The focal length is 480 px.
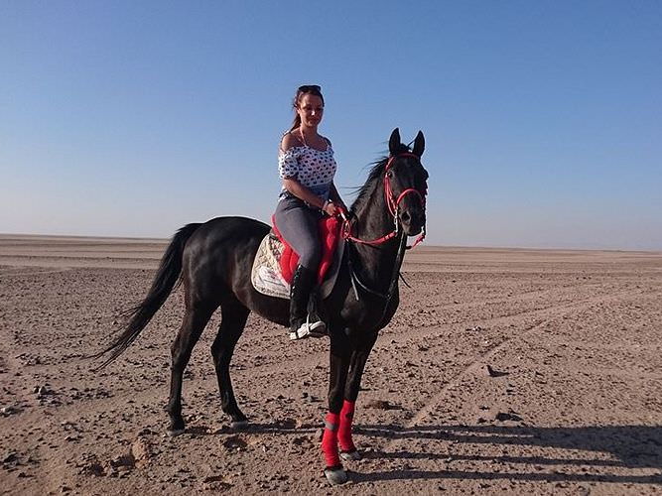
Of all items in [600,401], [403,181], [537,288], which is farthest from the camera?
[537,288]

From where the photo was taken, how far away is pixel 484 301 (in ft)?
49.9

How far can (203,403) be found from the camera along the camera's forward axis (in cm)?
630

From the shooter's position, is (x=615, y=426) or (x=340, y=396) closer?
(x=340, y=396)

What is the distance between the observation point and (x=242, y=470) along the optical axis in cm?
457

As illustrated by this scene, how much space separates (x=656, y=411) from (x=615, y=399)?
1.64 feet

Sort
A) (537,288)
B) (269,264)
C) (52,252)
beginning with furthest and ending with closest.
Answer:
(52,252) > (537,288) > (269,264)

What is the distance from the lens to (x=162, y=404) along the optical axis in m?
6.18

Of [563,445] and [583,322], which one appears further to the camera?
[583,322]

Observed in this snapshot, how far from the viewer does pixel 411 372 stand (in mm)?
7663

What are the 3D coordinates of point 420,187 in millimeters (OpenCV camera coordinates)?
(783, -526, 4237)

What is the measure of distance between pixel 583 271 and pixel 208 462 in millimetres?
27729

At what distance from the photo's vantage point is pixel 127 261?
3219 cm

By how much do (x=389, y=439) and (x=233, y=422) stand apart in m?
1.79

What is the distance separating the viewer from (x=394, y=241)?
15.0 feet

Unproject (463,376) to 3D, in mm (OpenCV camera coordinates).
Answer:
(2058, 1989, 7474)

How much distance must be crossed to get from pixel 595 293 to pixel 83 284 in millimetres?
18441

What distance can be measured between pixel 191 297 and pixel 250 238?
100 centimetres

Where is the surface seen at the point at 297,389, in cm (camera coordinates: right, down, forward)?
(-48, 202, 691)

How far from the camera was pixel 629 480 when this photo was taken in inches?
178

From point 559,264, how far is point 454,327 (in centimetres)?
2927

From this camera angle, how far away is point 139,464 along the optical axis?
463 centimetres

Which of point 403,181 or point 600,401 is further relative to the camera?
point 600,401
